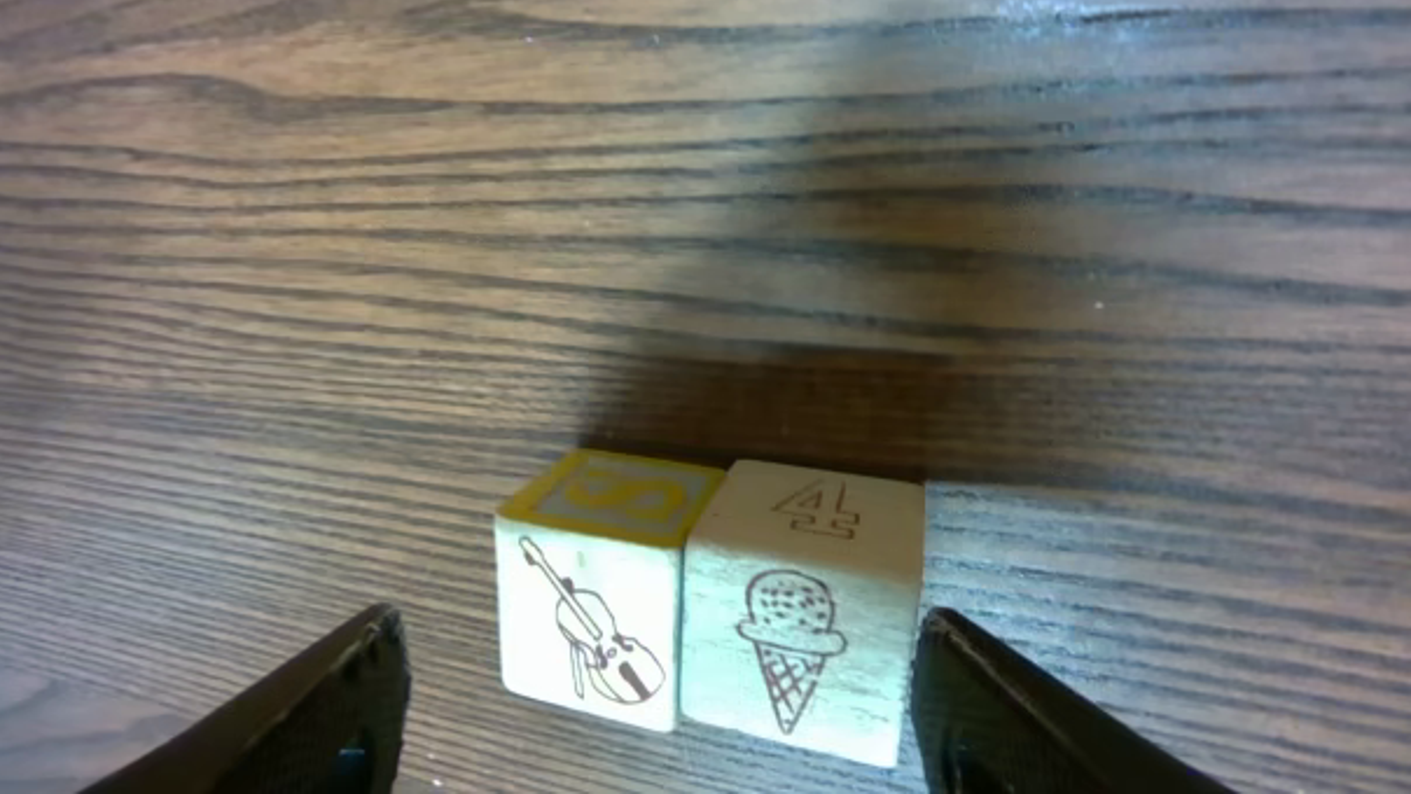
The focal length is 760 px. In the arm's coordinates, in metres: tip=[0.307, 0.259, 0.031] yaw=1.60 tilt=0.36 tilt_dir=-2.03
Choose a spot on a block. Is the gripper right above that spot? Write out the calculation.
Block: pixel (807, 540)
Where the gripper would land: (677, 608)
Offset right in the image ≈ 0.016 m
Offset up in the image ≈ 0.011 m
Image right, in the arm's axes = (cos(yaw), sin(yaw)) = (cos(1.60), sin(1.60)) = (-0.029, 1.000)
Image up, in the arm's axes = (-sin(yaw), cos(yaw)) = (-1.000, -0.029)
Move = offset right × image right + offset up × image up = 0.016 × (-0.029, 1.000) + 0.011 × (-1.000, -0.029) = (-0.011, 0.016) m
Goal = tip + move = (0.307, 0.259) + (-0.011, 0.016) = (0.296, 0.275) m
Distance to move = √((-0.011)² + 0.016²) = 0.019 m
Lined up (within 0.02 m)? 0.019 < 0.02, so yes
